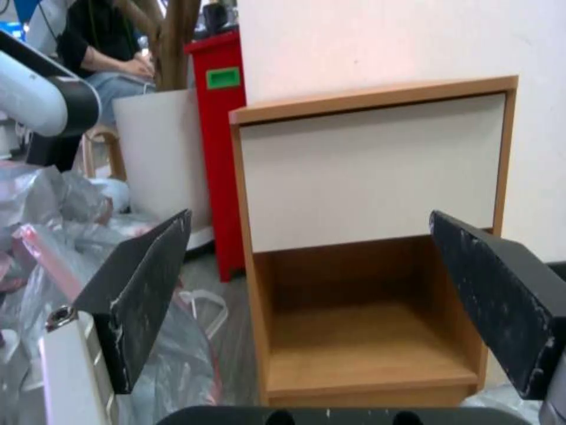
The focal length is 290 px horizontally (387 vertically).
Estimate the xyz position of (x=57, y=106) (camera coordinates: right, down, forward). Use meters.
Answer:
(-0.791, -0.279, 1.002)

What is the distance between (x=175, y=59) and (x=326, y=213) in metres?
0.905

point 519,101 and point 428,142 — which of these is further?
point 519,101

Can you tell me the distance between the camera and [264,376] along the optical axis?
52.0 centimetres

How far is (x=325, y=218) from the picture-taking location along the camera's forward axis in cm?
43.0

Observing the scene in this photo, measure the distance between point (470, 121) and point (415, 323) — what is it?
0.365 m

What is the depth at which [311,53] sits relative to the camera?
0.696 metres

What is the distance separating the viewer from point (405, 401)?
0.525 m

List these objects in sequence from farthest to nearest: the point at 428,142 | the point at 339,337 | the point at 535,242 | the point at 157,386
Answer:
the point at 535,242 → the point at 339,337 → the point at 157,386 → the point at 428,142

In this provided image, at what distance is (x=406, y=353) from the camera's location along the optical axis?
562mm

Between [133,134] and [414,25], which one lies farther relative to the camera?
[133,134]

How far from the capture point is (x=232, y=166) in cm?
91.0

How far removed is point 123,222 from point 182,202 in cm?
20.1

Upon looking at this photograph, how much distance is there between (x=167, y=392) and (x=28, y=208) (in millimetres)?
506

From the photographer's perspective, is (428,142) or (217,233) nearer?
(428,142)

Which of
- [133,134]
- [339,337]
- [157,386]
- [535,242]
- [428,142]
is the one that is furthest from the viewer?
[133,134]

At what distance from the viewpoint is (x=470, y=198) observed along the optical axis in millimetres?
414

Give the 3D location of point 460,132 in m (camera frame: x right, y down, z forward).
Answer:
(0.241, -0.081, 0.389)

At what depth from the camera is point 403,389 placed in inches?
20.14

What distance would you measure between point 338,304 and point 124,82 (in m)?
1.512

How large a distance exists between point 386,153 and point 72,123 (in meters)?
1.155

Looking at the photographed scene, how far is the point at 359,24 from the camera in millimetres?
673

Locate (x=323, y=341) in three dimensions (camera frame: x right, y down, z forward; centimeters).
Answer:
(8.7, 20.5, 61.4)
